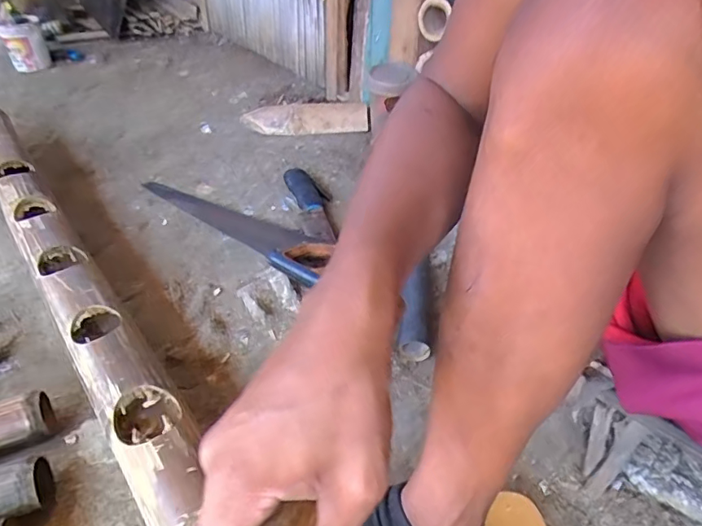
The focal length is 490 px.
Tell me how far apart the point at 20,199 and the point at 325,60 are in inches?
33.72

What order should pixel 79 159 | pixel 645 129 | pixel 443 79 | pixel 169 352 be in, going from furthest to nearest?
pixel 79 159
pixel 169 352
pixel 443 79
pixel 645 129

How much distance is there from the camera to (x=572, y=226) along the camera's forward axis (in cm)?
22.8

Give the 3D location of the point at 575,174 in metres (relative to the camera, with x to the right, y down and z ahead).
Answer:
(0.098, -0.038, 0.214)

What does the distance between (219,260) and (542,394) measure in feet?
2.004

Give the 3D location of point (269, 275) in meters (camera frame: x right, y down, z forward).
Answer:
(-0.122, 0.019, 0.739)

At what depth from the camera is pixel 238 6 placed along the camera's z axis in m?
1.597

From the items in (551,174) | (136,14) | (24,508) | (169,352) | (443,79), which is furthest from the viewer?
(136,14)

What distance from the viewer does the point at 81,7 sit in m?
1.938

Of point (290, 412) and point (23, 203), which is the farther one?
point (23, 203)

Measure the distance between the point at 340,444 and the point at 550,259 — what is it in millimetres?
134

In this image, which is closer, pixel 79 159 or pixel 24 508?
pixel 24 508

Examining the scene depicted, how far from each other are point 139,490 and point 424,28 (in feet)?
3.071

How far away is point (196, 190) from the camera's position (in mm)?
947

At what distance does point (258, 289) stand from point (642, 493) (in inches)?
20.70

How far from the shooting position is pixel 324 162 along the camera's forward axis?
3.411 ft

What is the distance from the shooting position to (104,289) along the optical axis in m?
0.621

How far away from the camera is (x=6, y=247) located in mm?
794

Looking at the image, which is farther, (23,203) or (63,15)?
(63,15)

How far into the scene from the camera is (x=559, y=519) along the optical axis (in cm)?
49.9

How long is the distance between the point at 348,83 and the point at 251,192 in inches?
20.13

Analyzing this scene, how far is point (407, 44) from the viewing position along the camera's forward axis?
3.660 feet

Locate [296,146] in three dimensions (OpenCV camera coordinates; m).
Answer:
(-0.120, -0.257, 1.087)
